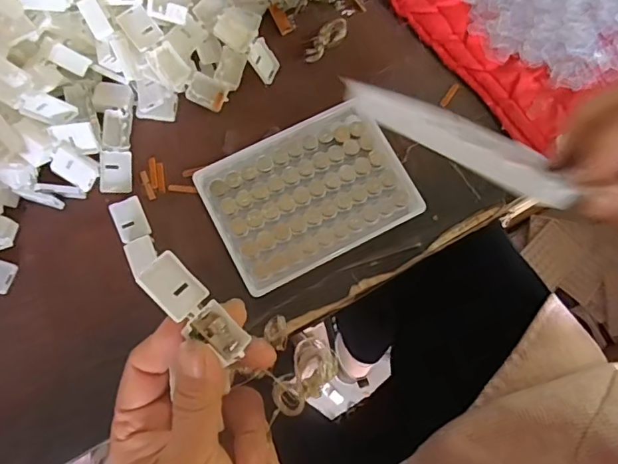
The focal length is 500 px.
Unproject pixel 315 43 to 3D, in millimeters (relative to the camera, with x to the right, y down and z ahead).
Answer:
(5, -137, 364)

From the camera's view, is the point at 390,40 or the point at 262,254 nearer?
the point at 262,254

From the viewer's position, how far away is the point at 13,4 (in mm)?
273

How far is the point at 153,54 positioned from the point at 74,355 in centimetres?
19.6

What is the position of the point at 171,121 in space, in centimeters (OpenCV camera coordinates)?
(-9.6, -7.8, 35.1)

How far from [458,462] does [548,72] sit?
28.8 cm

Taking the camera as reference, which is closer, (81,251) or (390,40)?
(81,251)

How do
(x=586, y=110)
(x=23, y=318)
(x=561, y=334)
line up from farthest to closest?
(x=561, y=334) → (x=23, y=318) → (x=586, y=110)

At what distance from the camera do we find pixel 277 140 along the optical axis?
1.128 ft

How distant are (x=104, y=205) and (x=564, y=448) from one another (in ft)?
1.182

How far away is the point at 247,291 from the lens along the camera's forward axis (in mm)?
316

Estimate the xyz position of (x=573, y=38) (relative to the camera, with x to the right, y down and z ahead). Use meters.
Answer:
(0.196, -0.143, 0.370)

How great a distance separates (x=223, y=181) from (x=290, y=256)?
0.222 feet

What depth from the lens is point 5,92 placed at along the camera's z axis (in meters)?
0.286

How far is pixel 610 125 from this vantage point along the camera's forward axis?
0.665 ft

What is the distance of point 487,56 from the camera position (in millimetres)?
366

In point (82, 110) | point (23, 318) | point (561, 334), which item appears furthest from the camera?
point (561, 334)

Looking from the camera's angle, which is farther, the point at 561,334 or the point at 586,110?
the point at 561,334

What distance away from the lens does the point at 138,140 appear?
345 millimetres

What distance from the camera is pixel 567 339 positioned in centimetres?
44.6

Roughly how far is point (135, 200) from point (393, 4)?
0.236 m

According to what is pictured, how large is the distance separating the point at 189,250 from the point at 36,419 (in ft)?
0.433

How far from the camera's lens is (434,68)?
37.1 cm
